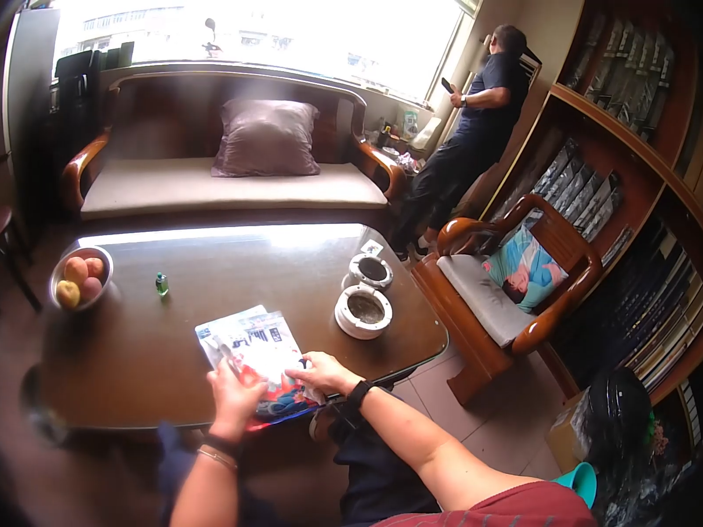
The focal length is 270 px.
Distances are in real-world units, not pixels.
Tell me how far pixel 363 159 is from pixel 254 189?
0.815m

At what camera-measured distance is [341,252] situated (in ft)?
2.983

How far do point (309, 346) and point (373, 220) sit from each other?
0.914 metres

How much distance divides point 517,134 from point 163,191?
2203mm

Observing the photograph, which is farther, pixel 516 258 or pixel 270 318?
pixel 516 258

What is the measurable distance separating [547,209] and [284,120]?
1642 mm

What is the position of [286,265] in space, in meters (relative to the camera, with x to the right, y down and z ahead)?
(-0.185, 0.007, 0.752)

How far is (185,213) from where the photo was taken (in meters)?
0.999

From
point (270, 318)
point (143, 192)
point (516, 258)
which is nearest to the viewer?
point (270, 318)

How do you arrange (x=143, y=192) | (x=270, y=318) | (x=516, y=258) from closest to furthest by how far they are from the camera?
(x=270, y=318) < (x=143, y=192) < (x=516, y=258)

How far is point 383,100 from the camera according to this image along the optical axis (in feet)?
5.903

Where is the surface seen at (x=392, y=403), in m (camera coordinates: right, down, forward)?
(0.068, 0.230, 0.400)

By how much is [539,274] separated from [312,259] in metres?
1.174

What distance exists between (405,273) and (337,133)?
1229mm

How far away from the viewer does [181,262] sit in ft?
2.067

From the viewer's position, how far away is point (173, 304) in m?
0.555

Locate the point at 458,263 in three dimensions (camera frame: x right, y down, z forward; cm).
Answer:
(52.2, 0.4, 124.6)

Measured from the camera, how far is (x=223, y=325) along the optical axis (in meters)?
0.524

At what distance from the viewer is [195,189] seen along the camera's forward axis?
3.412ft

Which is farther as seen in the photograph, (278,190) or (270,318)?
(278,190)

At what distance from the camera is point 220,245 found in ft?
2.421

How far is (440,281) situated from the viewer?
4.079 ft
